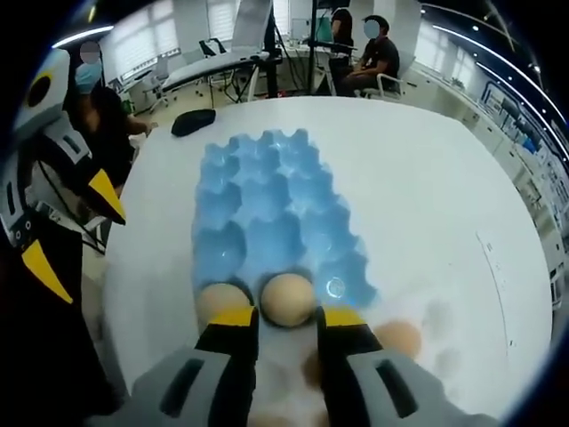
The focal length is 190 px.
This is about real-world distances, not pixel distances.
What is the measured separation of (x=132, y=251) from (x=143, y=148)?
0.892 ft

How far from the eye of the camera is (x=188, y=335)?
133 millimetres

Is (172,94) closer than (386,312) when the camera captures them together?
No

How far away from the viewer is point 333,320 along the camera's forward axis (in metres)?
0.082

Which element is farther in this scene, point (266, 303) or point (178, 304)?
point (178, 304)

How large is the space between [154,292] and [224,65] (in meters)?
0.462

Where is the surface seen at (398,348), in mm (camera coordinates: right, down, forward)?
(78, 91, 91)

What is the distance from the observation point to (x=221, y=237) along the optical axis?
0.162 m

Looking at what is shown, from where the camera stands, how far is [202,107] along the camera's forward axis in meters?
2.203

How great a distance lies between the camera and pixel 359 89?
1.336 metres

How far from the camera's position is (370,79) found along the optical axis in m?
1.208

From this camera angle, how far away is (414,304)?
12.1 centimetres

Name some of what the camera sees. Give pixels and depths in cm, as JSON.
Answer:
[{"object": "white table", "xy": [426, 204], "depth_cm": 22.1}, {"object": "blue egg tray", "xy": [268, 213], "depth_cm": 17.3}]

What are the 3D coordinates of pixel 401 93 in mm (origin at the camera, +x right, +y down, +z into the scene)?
(1103, -1223, 1262)

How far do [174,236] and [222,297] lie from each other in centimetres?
12.3

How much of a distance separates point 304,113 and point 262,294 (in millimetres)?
359

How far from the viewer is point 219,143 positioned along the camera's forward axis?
0.288 meters
